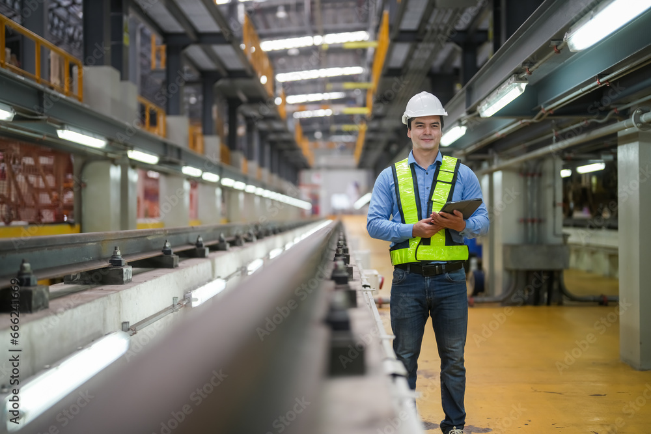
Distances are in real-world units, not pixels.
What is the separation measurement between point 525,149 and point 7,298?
6.55 meters

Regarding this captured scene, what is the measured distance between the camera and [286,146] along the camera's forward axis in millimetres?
26672

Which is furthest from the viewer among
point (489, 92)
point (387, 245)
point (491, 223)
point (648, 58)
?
point (387, 245)

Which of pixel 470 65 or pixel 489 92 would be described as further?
pixel 470 65

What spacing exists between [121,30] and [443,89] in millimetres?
6973

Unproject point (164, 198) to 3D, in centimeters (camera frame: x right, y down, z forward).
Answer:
(-405, -46, 1133)

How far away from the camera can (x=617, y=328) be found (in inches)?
217

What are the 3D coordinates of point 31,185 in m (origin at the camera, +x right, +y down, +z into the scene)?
(-5.01, -0.54, 7.67)

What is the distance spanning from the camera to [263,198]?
2100cm

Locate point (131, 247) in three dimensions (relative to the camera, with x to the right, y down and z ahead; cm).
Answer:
(-189, 30, 439)

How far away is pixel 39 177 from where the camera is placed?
25.6 ft

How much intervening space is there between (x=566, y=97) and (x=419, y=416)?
2830mm

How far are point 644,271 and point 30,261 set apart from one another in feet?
15.6

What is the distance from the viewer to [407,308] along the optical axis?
7.18 ft

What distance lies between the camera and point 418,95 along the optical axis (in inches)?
88.9

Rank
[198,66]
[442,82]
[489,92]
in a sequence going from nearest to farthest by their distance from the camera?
1. [489,92]
2. [442,82]
3. [198,66]

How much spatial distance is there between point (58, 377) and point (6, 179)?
616 cm

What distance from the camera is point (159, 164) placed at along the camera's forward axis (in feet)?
29.9

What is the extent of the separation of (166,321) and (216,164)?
857cm

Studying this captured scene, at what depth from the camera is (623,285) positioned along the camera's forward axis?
4.13 meters

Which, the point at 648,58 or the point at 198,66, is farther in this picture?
the point at 198,66

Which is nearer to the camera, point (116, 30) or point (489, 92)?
point (489, 92)

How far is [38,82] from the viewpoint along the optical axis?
21.6 feet
